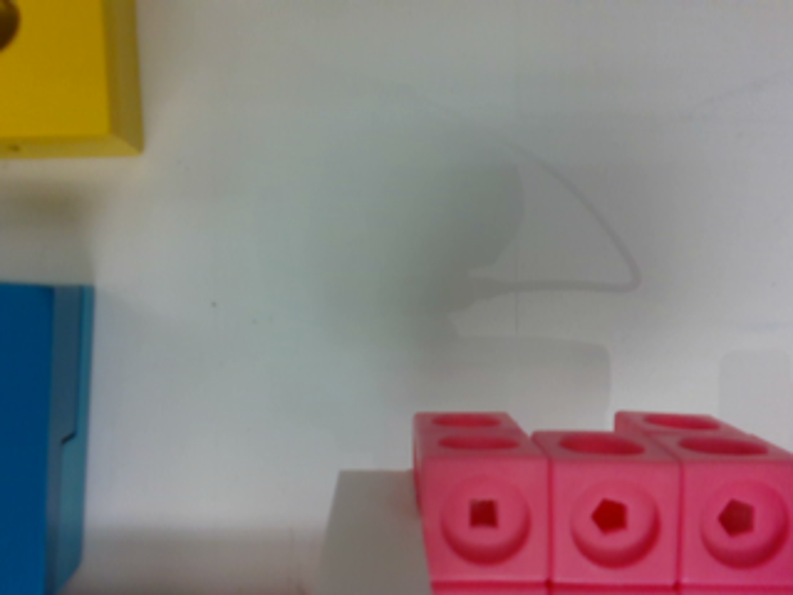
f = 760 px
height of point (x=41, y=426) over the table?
Its height is 1.1 in.
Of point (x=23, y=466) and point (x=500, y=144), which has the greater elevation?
It's point (x=23, y=466).
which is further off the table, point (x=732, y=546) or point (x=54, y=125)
Point (x=732, y=546) is higher.
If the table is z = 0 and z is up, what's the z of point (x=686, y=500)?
Its height is 3.9 in.
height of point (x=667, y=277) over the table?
It's 0.0 in up.
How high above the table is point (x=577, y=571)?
It's 3.8 in up.
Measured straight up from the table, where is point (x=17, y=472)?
Its height is 1.1 in.
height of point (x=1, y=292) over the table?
Its height is 1.1 in.
